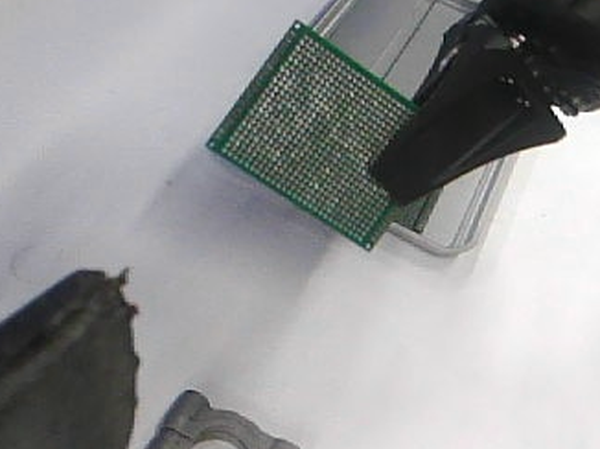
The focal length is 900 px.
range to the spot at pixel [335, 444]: 38.1 cm
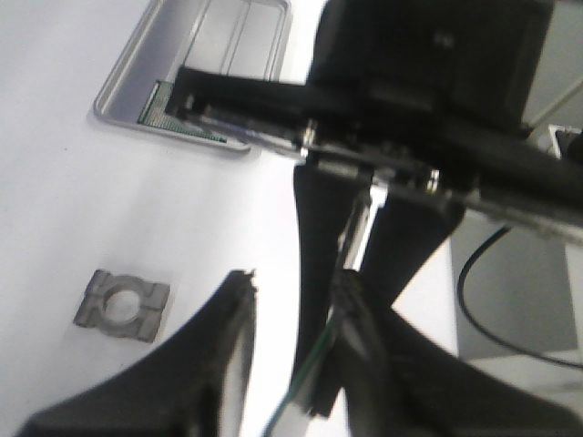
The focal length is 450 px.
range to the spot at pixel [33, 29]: 41.8 cm
